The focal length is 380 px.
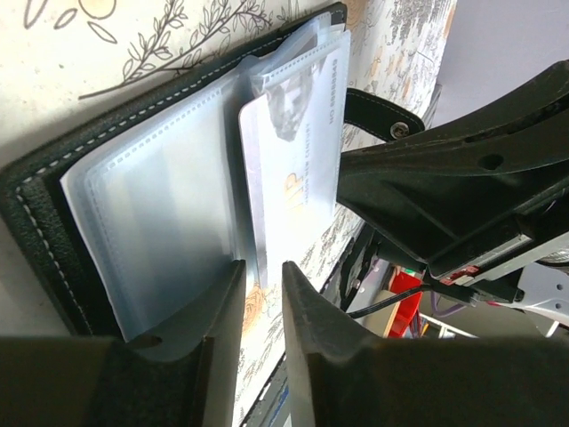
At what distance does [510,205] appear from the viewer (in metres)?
0.173

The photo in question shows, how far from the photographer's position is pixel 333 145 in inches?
6.53

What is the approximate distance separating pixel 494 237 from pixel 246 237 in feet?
0.383

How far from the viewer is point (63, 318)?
8.7 centimetres

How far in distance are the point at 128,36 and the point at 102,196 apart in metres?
0.036

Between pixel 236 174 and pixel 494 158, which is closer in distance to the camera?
pixel 236 174

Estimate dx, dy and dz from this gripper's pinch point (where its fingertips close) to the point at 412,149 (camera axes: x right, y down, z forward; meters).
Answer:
(0.068, -0.050, 0.033)

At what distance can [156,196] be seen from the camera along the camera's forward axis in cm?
9.3

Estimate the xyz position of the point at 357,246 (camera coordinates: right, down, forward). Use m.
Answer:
(0.075, 0.035, 0.398)

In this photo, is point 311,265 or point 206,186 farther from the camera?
point 311,265

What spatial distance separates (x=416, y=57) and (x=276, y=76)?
319 mm

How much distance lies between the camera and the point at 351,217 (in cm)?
34.9

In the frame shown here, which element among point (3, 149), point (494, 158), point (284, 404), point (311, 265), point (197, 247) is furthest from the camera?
point (284, 404)

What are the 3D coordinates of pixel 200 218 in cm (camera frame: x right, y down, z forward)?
(-2.5, 0.1, 11.4)

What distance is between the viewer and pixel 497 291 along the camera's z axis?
37.3cm

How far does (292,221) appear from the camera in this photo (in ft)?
0.528

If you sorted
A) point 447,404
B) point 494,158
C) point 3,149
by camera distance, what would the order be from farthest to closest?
point 494,158 → point 3,149 → point 447,404

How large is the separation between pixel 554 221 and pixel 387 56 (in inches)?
6.57

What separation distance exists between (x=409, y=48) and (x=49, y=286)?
34.5cm

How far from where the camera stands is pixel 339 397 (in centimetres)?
5.1

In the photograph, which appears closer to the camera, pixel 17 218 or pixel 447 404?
pixel 447 404

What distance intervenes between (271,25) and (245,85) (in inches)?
1.29

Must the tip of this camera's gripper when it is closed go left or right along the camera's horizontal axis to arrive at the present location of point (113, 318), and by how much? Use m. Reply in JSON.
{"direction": "left", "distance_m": 0.035}

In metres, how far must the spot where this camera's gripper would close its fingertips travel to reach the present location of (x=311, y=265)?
0.139

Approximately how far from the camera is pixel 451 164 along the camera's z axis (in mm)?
170

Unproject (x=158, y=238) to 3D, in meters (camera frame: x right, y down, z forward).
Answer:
(-0.033, 0.007, 0.099)

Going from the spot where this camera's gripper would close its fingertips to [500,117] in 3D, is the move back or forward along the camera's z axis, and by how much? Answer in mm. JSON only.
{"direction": "forward", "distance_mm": 24}
